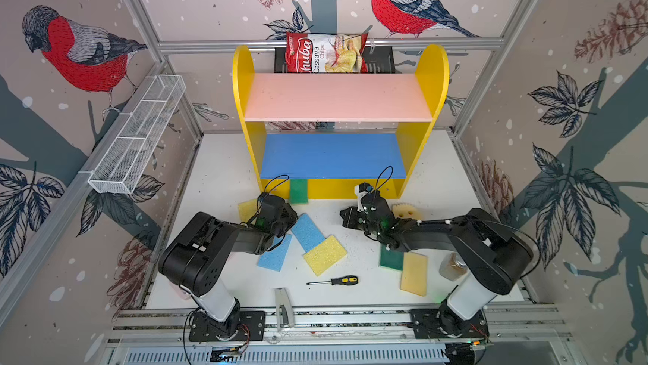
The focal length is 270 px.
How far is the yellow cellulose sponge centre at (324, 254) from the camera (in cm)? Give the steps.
Real span ~ 12.0 cm
Edge pixels: (309, 265), (340, 244)
Span in pixels = sqrt((340 - 309)**2 + (265 - 244)**2) = 37 px
Distance from the camera = focal length * real span / span in pixels = 270 * 12.0 / 37 = 87.6 cm
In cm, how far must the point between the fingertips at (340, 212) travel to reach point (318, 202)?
9.1
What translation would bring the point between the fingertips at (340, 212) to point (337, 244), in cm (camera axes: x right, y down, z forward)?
-1.3, 9.5, -4.4
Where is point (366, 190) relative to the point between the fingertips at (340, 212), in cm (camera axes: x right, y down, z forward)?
7.3, -8.8, -8.1
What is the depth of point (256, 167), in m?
0.861
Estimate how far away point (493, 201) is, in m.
1.035
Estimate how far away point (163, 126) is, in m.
0.820
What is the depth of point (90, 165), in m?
0.656
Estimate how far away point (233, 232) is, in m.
0.506
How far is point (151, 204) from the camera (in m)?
0.949
